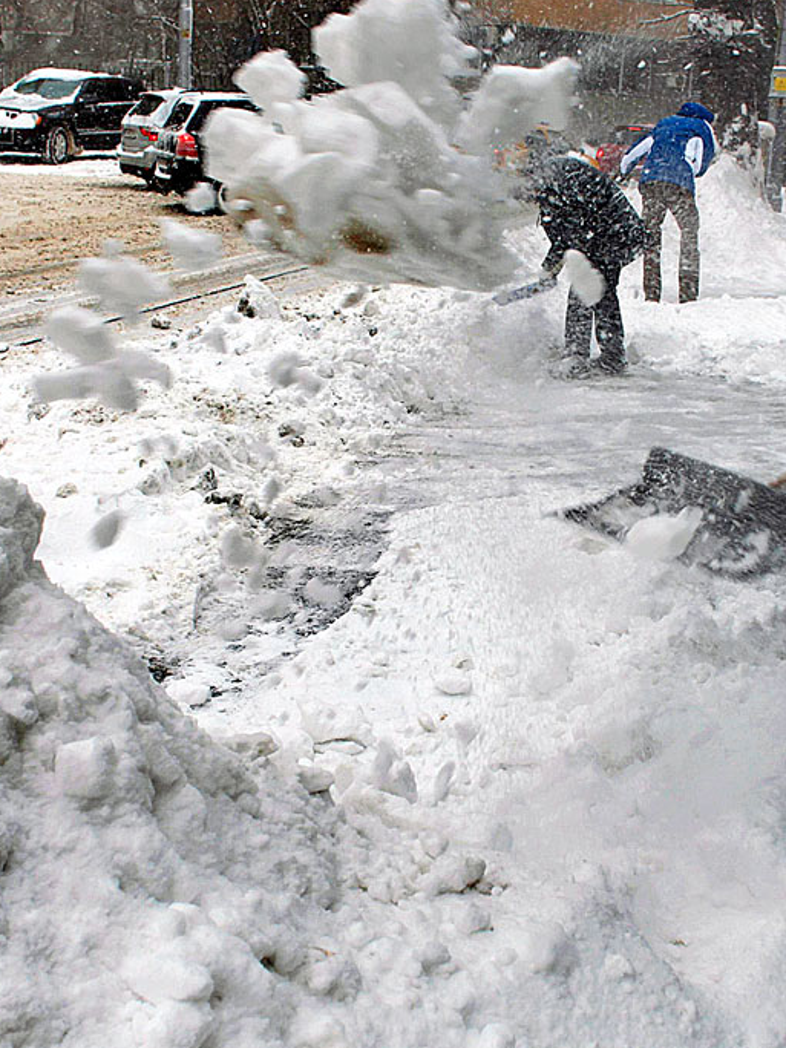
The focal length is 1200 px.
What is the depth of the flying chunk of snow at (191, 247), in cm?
325.2
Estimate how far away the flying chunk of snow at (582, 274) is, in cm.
448.8
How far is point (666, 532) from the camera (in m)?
3.84
